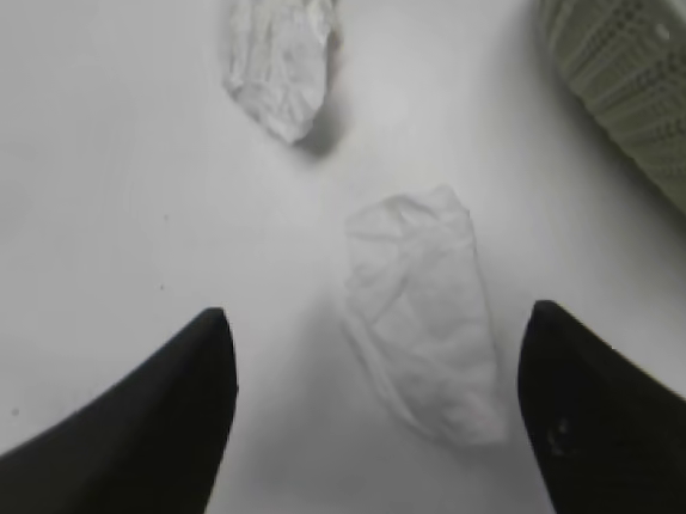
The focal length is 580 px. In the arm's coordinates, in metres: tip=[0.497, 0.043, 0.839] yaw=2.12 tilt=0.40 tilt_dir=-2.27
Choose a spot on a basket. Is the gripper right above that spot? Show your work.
Basket: at (660, 65)
Spot straight below the gripper: (402, 300)
Error right in the image ≈ 0.052 m
Error up in the image ≈ 0.057 m
Image right, in the arm's axes = (cos(yaw), sin(yaw)) = (cos(2.12), sin(2.12)) = (-0.522, 0.853)
Image up, in the arm's axes = (-sin(yaw), cos(yaw)) = (-0.853, -0.522)
Move = error right × image right + error up × image up = 0.052 × (-0.522, 0.853) + 0.057 × (-0.853, -0.522) = (-0.076, 0.015) m
New position = tip + move = (0.497, 0.043) + (-0.076, 0.015) = (0.421, 0.058) m
Distance to move = √((-0.076)² + 0.015²) = 0.077 m
Lined up (within 0.02 m)? 0.077 ≥ 0.02, so no
